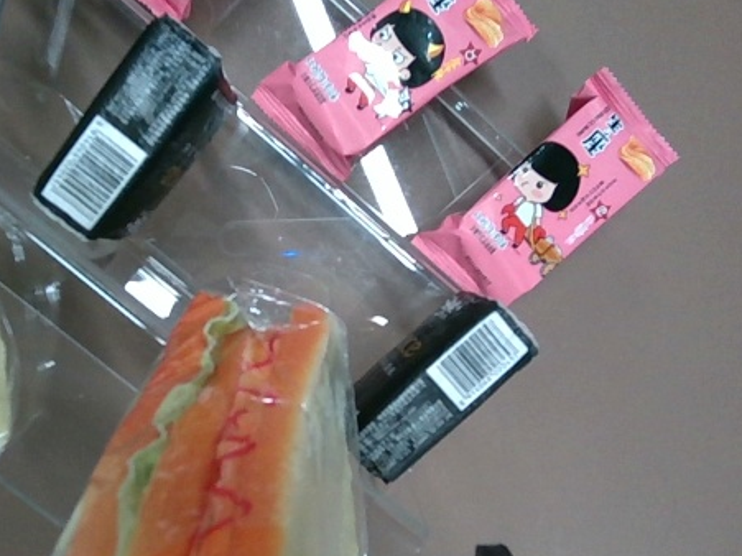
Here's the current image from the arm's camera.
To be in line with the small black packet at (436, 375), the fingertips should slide 4.5 cm right.
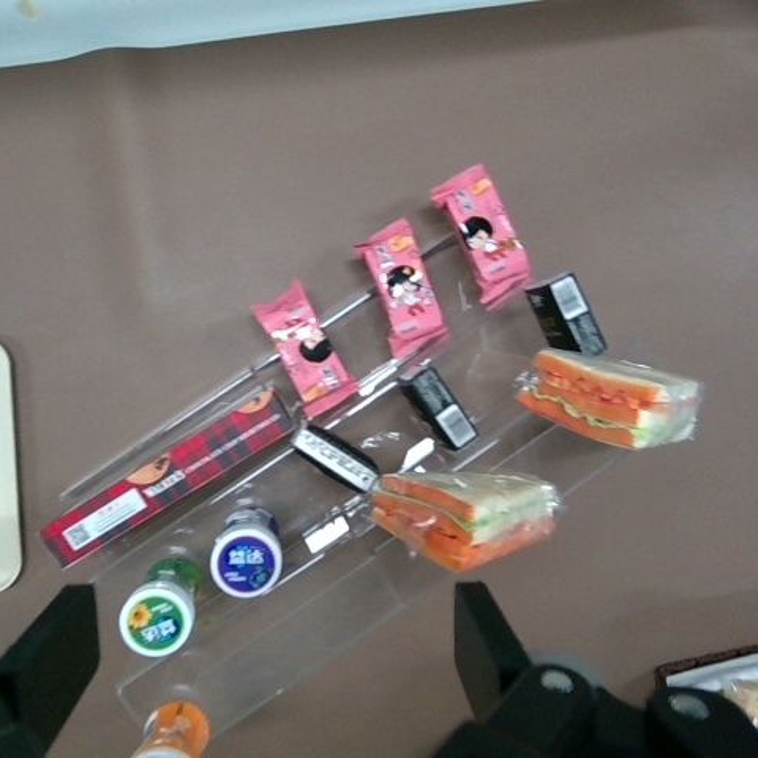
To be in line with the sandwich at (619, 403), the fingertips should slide 21.2 cm right.
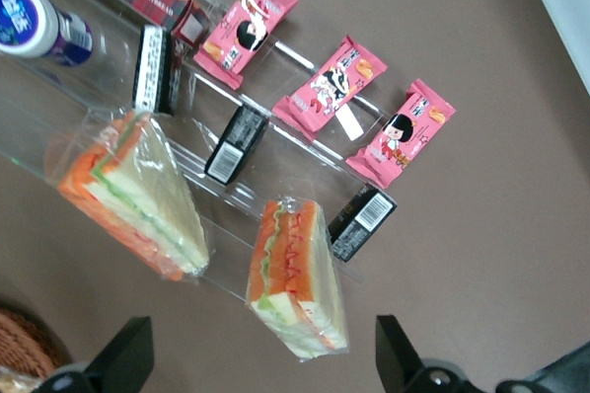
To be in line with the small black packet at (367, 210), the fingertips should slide 7.9 cm right.
